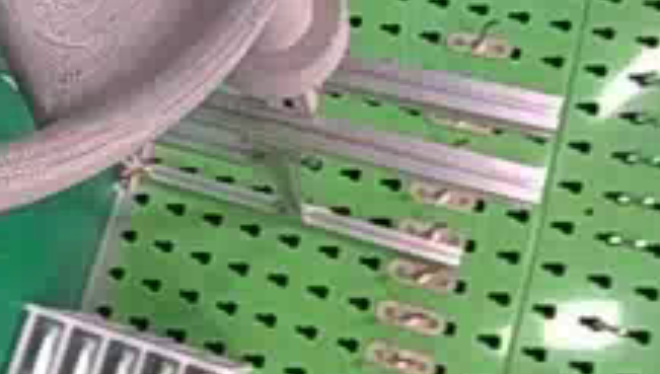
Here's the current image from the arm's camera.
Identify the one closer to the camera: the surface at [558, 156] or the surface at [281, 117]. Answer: The surface at [281, 117].
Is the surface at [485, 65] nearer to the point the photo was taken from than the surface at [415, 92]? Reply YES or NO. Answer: NO.
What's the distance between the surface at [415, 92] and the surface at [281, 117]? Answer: 8.0 cm.
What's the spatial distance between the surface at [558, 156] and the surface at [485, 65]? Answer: 14.1 cm.
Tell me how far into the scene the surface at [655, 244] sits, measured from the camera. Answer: 80.7 cm.
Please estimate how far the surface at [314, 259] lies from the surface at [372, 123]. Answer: 18.6 cm.
